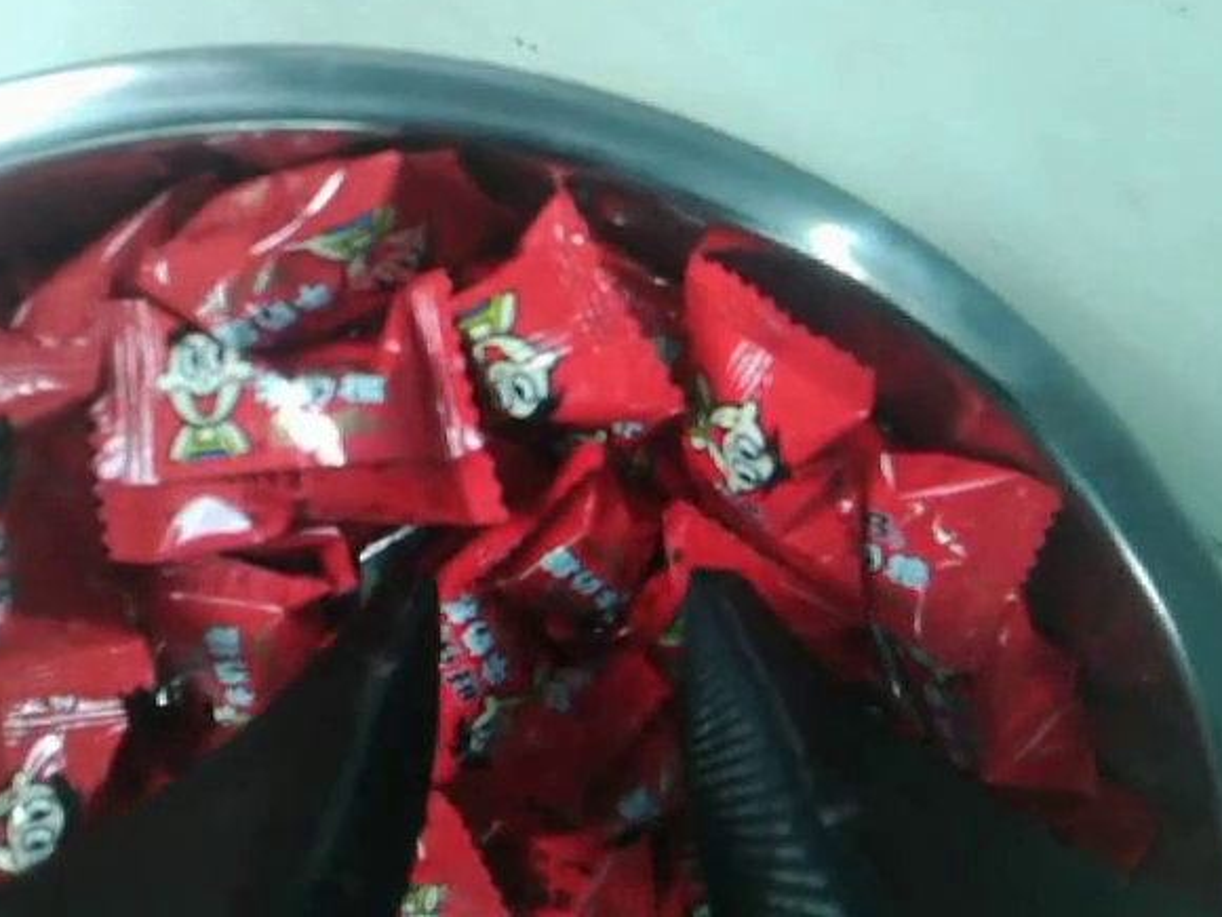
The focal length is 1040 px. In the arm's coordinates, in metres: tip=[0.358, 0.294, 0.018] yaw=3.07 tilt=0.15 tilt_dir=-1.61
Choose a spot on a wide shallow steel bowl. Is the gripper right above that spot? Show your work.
Wide shallow steel bowl: pixel (13, 167)
Going straight down, the gripper lands at: (565, 590)
Error right in the image ≈ -0.058 m
Error up in the image ≈ 0.052 m
Image right, in the arm's axes = (cos(yaw), sin(yaw)) = (cos(3.07), sin(3.07)) = (-0.997, 0.072)
Image up, in the arm's axes = (-sin(yaw), cos(yaw)) = (-0.072, -0.997)
Move = error right · image right + error up · image up = -0.058 · (-0.997, 0.072) + 0.052 · (-0.072, -0.997) = (0.054, -0.056) m
Target = tip + move = (0.358, 0.294) + (0.054, -0.056) = (0.412, 0.238) m
Distance to move = √(0.054² + (-0.056)²) = 0.078 m
Lined up (within 0.02 m)? 0.078 ≥ 0.02, so no
